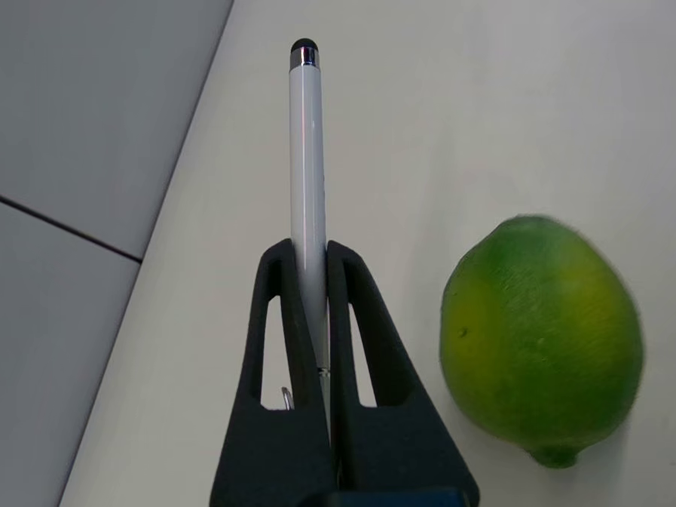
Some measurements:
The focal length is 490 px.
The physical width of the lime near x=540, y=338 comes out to 69 mm.
